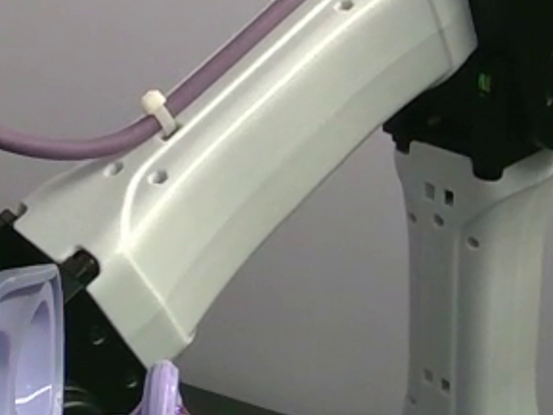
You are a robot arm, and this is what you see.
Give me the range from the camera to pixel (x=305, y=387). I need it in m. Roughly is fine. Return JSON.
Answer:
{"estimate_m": 0.86}
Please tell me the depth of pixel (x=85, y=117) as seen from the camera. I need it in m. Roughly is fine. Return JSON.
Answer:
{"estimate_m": 0.84}
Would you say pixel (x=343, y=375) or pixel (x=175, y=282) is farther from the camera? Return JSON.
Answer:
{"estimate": "pixel (x=343, y=375)"}
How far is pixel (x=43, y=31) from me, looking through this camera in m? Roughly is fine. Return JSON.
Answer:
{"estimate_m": 0.83}
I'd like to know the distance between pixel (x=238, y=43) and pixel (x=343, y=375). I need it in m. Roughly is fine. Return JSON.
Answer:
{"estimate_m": 0.60}
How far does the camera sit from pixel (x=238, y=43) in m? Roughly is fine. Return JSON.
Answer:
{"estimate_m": 0.30}
